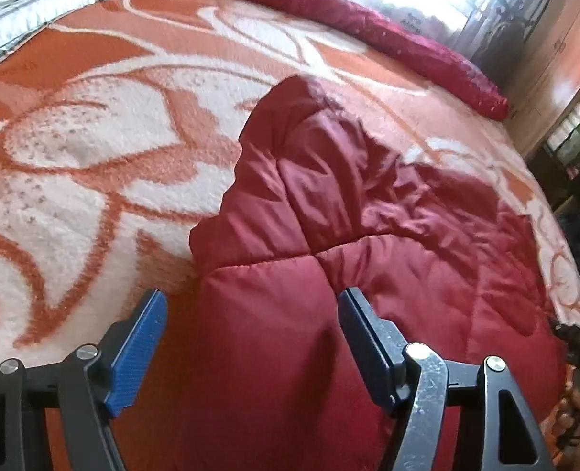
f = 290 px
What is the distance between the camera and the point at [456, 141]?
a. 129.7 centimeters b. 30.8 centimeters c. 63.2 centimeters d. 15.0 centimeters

c

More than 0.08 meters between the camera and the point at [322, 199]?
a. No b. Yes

b

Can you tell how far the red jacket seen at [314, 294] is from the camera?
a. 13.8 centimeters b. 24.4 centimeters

a

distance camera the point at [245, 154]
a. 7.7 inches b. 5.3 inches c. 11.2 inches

a

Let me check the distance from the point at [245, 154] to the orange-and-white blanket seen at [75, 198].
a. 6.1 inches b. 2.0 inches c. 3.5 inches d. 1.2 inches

a

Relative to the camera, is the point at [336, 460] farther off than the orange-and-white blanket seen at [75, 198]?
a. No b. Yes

a

